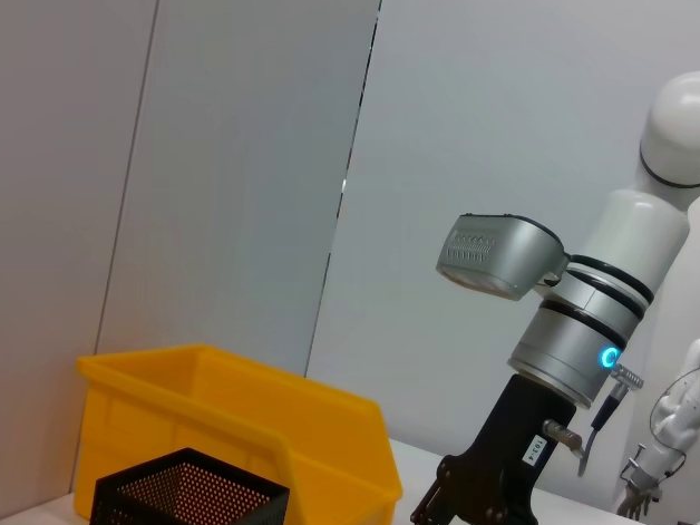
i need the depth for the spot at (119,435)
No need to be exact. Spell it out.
Forty-eight centimetres
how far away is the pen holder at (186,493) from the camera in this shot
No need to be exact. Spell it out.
Thirty-nine centimetres
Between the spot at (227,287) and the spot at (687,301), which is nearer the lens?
The spot at (227,287)
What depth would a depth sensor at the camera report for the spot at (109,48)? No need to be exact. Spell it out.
Forty-seven centimetres
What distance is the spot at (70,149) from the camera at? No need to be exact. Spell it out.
Forty-six centimetres
